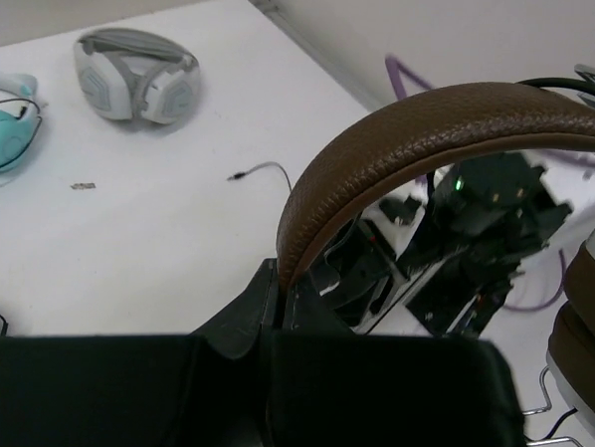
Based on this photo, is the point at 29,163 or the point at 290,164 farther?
the point at 290,164

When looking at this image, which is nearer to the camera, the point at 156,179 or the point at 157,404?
the point at 157,404

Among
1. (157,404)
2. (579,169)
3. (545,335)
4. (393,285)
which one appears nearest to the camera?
(157,404)

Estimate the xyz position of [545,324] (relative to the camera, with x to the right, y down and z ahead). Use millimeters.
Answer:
(432, 175, 665)

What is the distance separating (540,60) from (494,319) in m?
0.43

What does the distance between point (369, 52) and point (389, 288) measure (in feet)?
2.24

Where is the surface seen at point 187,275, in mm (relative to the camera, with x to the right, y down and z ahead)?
(-151, 71, 539)

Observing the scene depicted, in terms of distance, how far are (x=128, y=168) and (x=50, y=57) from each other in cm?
26.6

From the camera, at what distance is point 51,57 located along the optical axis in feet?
2.19

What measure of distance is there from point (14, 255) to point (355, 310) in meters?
0.43

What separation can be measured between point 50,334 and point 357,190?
488mm

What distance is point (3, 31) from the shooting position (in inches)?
25.10

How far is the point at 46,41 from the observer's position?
2.235 ft

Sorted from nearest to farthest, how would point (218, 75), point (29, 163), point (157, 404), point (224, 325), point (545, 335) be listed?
point (157, 404)
point (224, 325)
point (29, 163)
point (545, 335)
point (218, 75)

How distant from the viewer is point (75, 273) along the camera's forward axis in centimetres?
50.0

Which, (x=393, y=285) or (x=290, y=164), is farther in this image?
(x=290, y=164)

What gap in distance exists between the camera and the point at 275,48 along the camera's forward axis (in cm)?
85.2

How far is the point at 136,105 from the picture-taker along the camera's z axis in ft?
1.89

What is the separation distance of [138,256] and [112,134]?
218 mm

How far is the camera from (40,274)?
19.19 inches

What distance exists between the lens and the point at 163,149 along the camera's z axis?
0.63m

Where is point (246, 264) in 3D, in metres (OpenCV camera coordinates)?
(-0.075, 0.060, 0.572)

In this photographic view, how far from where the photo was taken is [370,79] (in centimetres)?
86.9
